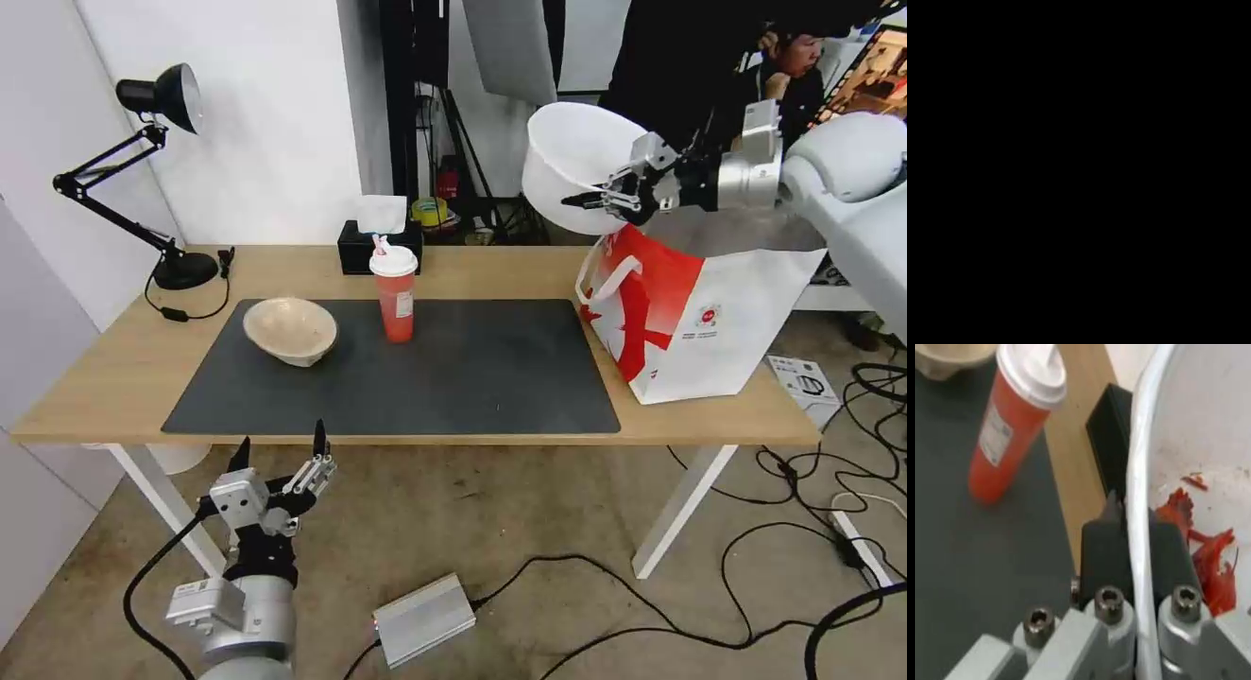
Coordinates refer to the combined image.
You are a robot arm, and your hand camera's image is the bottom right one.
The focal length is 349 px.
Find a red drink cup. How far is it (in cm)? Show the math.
Location: (1013, 422)
Edge pixels: (989, 398), (1050, 412)
Size in pixels = √((1050 − 989)² + (412 − 398)²) = 63 px
Actual size ≈ 7.8 cm
Distance = focal length × actual size / size in pixels = 349 × 7.8 / 63 = 43.2 cm
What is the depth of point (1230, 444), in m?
0.204
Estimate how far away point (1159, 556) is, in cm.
10.9
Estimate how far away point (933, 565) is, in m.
0.439
